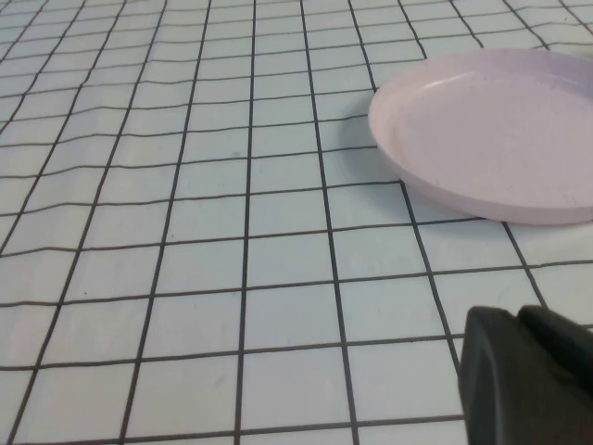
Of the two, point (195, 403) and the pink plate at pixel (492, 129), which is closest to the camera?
Point (195, 403).
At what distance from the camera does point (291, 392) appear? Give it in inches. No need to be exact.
~10 in.
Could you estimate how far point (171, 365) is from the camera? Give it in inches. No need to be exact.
~11 in.
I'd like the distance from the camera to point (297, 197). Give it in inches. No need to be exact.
~14 in.
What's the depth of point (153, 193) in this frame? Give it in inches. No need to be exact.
~15 in.
